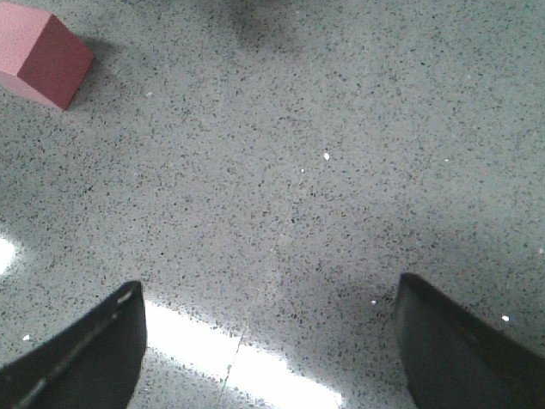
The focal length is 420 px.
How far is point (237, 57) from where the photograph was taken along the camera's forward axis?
1.175ft

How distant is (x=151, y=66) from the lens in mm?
373

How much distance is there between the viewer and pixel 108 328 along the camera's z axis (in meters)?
0.090

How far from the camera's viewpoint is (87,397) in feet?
0.262

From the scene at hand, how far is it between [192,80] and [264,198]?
0.126 meters

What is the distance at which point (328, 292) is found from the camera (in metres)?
0.292

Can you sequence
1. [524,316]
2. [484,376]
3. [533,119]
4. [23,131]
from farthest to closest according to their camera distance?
[23,131] > [533,119] > [524,316] > [484,376]

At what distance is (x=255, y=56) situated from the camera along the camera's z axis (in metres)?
0.355

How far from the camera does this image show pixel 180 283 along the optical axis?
31.4 centimetres

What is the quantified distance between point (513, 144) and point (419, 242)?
0.095 meters

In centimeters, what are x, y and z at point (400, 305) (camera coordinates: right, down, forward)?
(3.3, 2.6, 11.3)

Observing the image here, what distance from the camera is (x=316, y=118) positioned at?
329mm

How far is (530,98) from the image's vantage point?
30.1 centimetres

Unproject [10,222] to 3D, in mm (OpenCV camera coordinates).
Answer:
(-220, 15, 357)

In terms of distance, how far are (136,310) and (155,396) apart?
223mm

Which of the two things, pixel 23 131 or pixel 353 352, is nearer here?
pixel 353 352

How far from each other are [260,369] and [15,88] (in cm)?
31.2

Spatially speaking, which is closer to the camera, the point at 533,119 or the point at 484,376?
the point at 484,376

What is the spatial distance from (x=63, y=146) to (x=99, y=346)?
1.077 feet

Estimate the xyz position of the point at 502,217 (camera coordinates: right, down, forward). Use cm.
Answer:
(15.1, 0.9, 28.3)

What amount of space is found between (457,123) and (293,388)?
216 mm

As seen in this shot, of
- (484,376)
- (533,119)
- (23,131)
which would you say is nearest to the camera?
(484,376)

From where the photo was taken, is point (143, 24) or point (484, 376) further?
point (143, 24)
